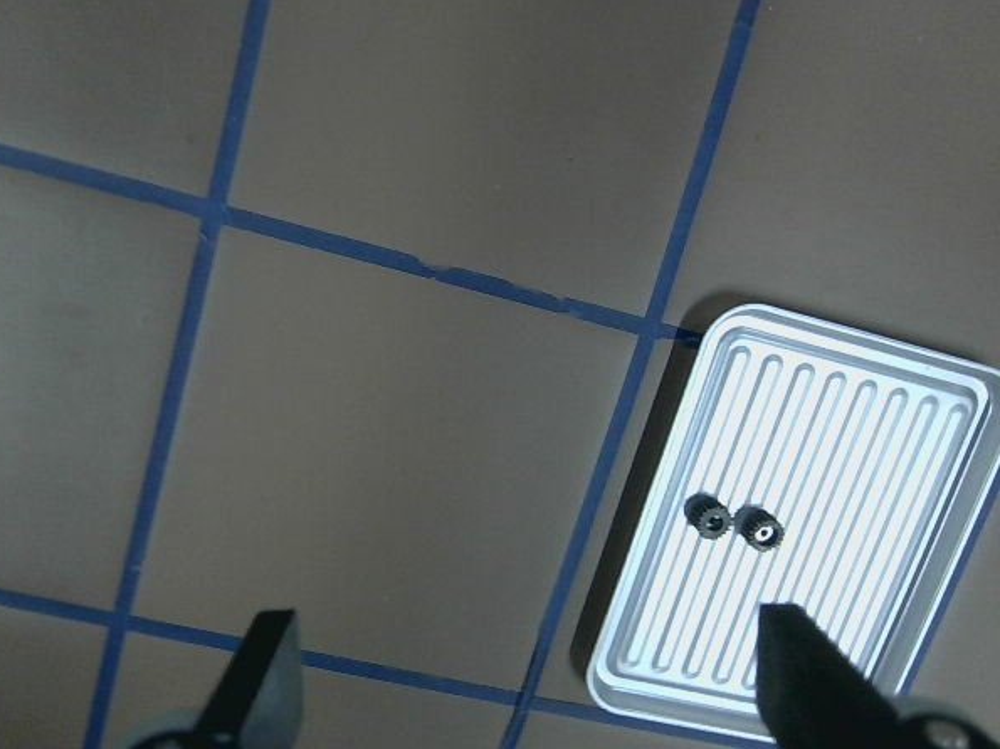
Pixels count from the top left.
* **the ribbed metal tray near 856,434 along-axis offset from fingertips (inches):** 11.5
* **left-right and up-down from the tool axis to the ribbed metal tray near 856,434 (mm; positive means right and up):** +213, -26
